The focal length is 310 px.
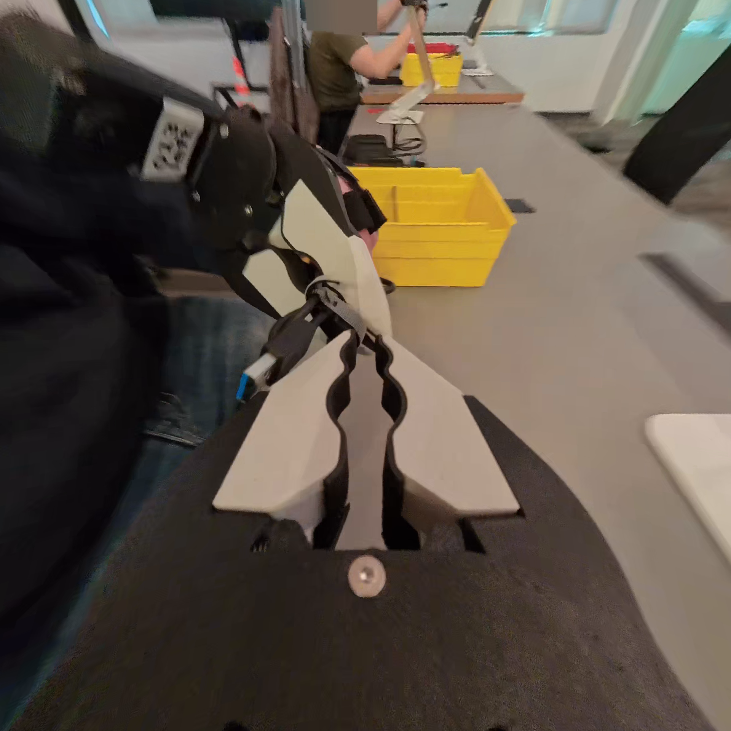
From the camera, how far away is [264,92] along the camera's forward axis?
302.3cm

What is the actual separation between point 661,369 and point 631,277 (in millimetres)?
203

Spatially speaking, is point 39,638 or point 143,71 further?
point 39,638

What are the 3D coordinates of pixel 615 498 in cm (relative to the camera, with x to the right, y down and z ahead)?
(21.3, 11.4, 26.1)

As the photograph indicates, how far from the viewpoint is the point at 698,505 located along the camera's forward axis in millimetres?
253

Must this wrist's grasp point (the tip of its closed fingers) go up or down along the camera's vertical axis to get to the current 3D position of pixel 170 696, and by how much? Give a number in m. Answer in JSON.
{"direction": "down", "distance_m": 0.056}

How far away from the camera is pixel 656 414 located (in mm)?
315

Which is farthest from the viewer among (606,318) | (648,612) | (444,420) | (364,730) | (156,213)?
(606,318)

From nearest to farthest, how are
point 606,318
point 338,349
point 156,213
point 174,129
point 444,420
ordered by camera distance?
point 444,420 < point 338,349 < point 174,129 < point 156,213 < point 606,318

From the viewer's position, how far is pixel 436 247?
16.22 inches

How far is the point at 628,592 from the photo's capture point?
0.052 metres

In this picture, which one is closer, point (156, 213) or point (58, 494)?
point (58, 494)

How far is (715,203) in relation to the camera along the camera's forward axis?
7.430 ft

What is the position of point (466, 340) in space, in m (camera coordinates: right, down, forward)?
(0.129, -0.031, 0.392)

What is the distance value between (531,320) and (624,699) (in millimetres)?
437

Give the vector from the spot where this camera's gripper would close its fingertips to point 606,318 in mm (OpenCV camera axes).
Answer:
(327, -49, 265)

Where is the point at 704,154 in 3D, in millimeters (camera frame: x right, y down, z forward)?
(865, -539, 783)

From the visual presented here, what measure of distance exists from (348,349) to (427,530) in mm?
70

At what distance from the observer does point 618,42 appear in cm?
352.5

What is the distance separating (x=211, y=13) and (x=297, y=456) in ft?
13.272

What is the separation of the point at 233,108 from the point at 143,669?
0.714 ft

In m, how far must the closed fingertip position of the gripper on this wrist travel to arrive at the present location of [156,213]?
0.290

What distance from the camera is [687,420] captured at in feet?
1.003

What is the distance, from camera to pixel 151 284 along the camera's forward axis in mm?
561

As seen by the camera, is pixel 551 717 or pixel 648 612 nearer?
pixel 551 717

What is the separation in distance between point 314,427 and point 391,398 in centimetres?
3.1

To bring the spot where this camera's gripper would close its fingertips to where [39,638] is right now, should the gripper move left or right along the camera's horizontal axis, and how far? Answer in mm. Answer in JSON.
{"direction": "left", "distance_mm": 246}
